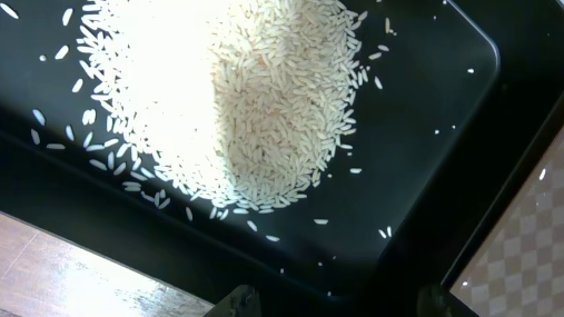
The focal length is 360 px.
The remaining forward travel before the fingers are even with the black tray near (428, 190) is 10.6 centimetres.
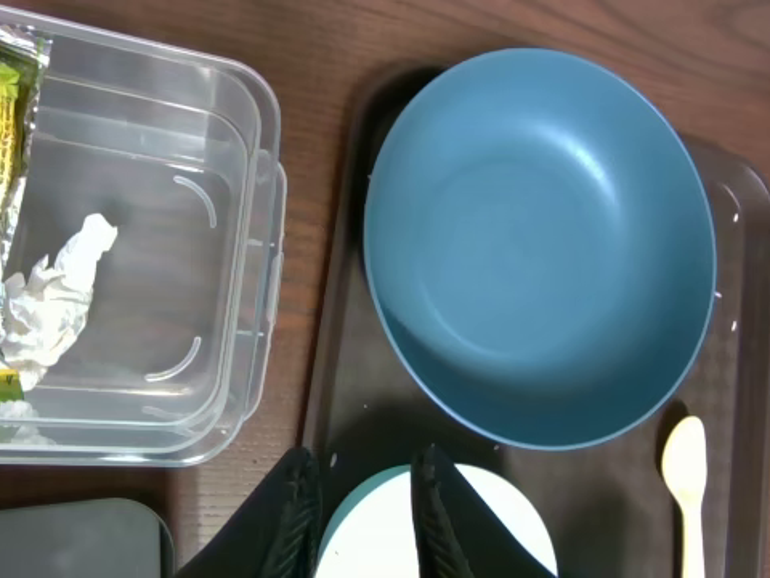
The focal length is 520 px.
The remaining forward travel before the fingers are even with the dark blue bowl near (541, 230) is 22.8 centimetres.
